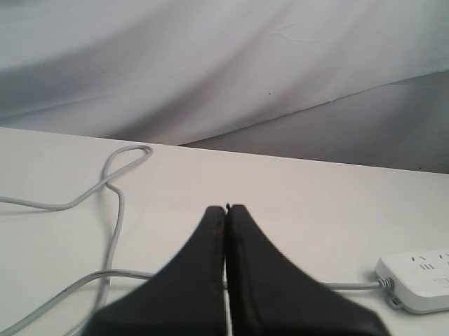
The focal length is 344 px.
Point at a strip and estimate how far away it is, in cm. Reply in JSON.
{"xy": [420, 281], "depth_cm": 38.9}
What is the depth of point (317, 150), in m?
1.049
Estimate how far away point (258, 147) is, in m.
1.031
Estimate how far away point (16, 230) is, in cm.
44.0
